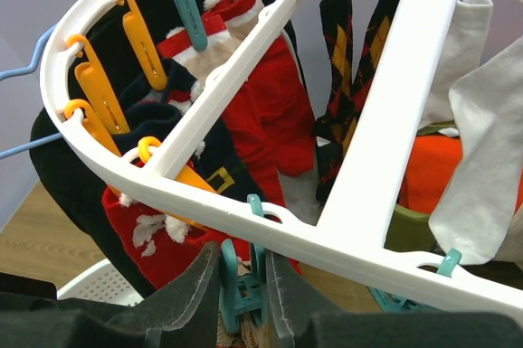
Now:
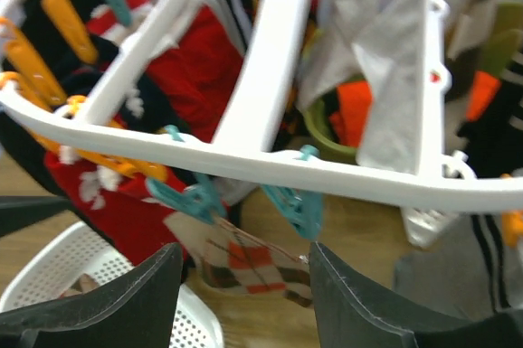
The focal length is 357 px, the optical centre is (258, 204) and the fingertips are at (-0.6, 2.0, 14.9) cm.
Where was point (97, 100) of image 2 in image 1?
[171, 148]
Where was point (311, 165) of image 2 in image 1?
[459, 285]
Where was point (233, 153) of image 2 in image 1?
[346, 249]
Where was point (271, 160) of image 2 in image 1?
[402, 268]
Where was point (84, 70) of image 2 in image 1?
[153, 99]
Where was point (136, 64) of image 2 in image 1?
[217, 109]
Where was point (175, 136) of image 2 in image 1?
[258, 206]
